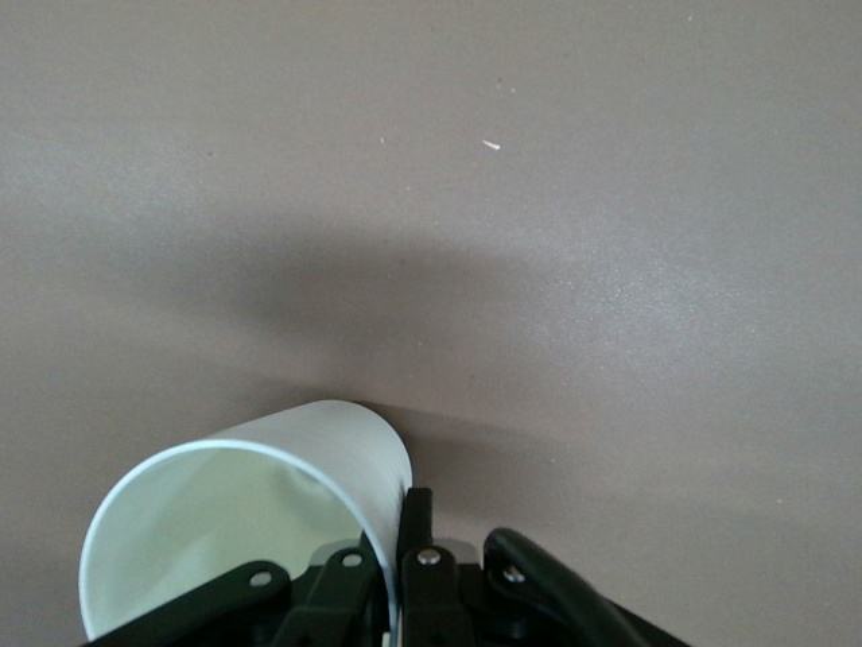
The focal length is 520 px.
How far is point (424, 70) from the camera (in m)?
0.184
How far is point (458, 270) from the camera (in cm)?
18.8
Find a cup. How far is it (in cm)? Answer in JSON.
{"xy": [156, 539], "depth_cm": 15.1}
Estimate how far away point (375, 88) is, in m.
0.186
